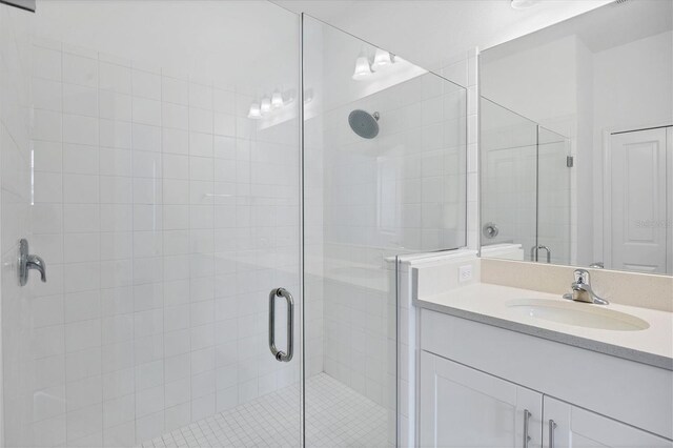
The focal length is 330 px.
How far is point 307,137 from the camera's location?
4.65 ft

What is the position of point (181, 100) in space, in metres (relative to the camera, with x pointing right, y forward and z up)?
(-0.81, 1.74, 0.65)

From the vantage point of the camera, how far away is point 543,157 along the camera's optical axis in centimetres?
159

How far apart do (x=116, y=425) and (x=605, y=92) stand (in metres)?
2.64

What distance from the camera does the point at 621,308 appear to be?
1260mm

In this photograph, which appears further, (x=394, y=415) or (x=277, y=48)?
(x=277, y=48)

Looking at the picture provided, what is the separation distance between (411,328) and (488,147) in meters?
1.04

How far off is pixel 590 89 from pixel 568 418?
50.4 inches

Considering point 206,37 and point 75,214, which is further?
point 206,37

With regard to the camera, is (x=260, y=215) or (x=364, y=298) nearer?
(x=364, y=298)

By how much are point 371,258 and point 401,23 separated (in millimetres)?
1602

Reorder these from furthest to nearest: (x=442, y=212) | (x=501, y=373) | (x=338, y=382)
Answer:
(x=442, y=212)
(x=338, y=382)
(x=501, y=373)

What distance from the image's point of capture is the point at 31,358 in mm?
1324

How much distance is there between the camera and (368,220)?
1.46 metres

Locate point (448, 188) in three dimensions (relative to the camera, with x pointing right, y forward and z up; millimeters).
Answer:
(606, 1801, 191)

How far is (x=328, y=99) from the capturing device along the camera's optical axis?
1433mm

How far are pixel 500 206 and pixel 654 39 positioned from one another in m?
0.85

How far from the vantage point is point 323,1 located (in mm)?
2311

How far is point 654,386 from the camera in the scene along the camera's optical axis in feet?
2.80

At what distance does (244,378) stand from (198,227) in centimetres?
91

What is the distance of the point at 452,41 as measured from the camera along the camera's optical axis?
188 cm

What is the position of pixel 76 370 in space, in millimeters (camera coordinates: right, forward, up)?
(-1167, 1493, -658)

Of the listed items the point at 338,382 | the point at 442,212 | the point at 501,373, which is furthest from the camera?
the point at 442,212
